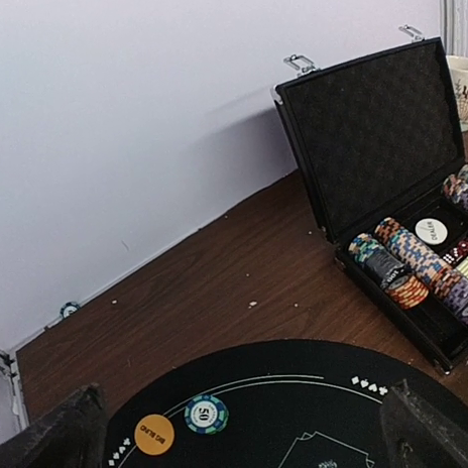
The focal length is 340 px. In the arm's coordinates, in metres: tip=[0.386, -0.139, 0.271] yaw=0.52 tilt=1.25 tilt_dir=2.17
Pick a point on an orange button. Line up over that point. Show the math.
Orange button: pixel (152, 434)
Going straight down, the gripper lands: below the image
Gap right in the image ≈ -0.165 m
Gap up in the image ≈ 0.050 m
Image right, in the arm's axes = (cos(yaw), sin(yaw)) = (cos(0.52), sin(0.52)) = (0.868, 0.497)
Image up, in the arm's axes = (-sin(yaw), cos(yaw)) = (-0.497, 0.868)
Move = gap right × image right + gap up × image up = -0.165 × (0.868, 0.497) + 0.050 × (-0.497, 0.868) = (-0.168, -0.039) m
New position = tip + move = (0.386, -0.139) + (-0.168, -0.039) = (0.218, -0.178) m
Length of the move = √((-0.168)² + (-0.039)²) = 0.172 m
Lined up before moving (within 0.02 m)? 0.172 ≥ 0.02, so no
